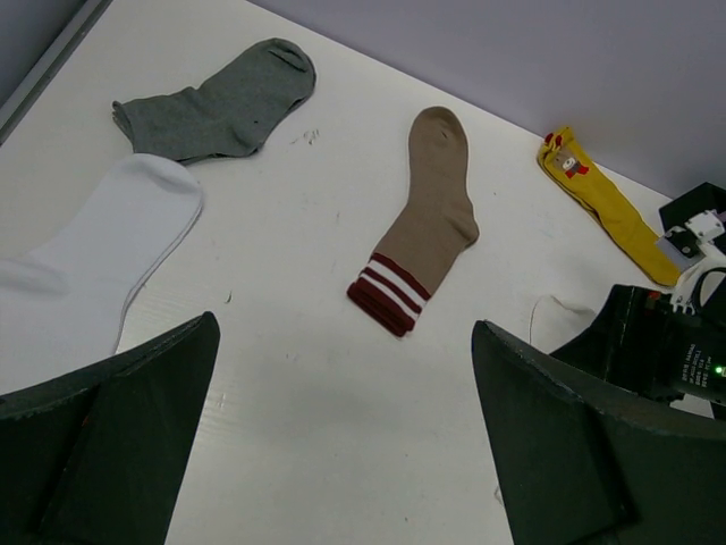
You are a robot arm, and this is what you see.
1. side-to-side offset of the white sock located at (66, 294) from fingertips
left: 228 mm
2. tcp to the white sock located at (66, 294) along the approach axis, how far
124 mm
